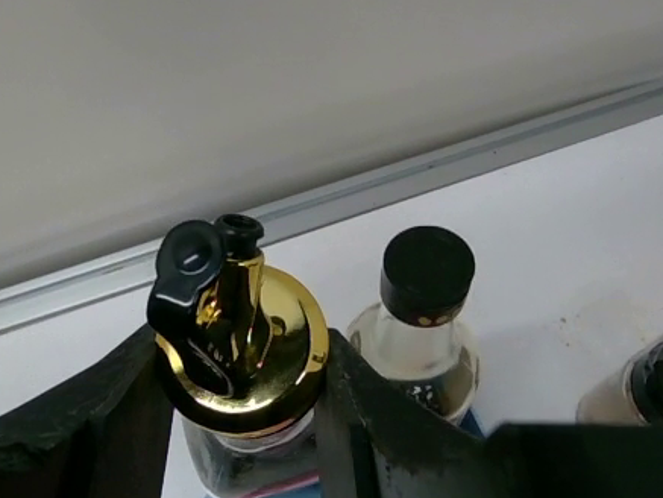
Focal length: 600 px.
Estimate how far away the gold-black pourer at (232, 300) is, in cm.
11.8
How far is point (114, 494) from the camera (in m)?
0.09
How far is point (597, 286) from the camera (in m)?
0.46
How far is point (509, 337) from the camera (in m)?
0.45
